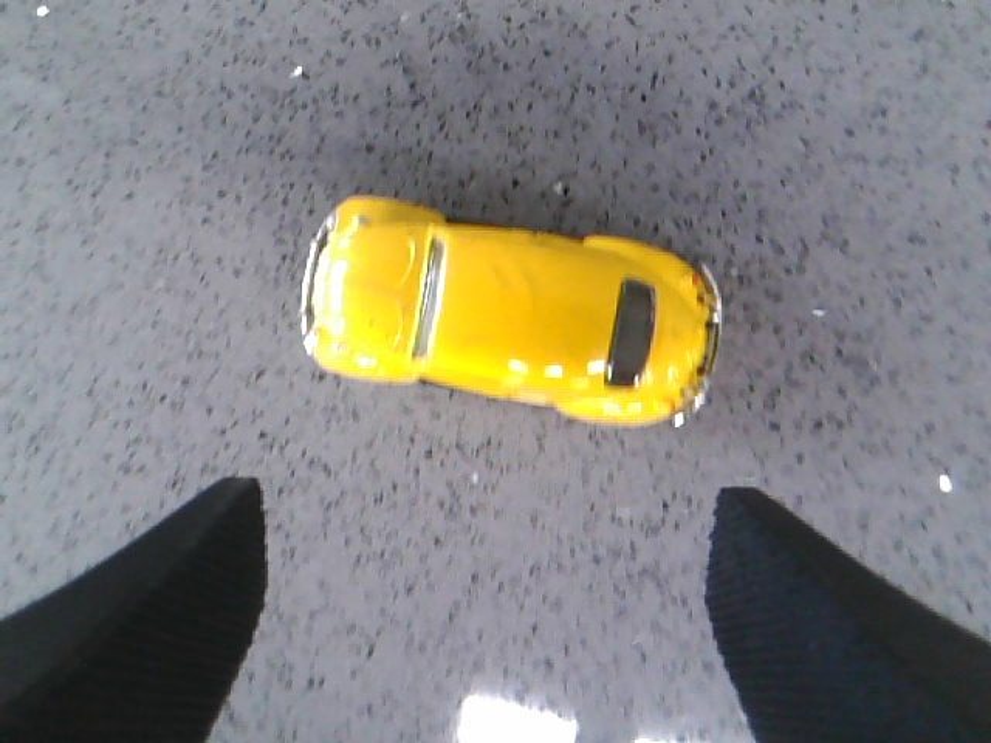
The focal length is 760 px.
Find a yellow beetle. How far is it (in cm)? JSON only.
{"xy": [596, 325], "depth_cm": 18.7}
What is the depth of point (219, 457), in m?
0.232
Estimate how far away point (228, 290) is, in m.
0.231
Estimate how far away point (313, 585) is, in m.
0.229
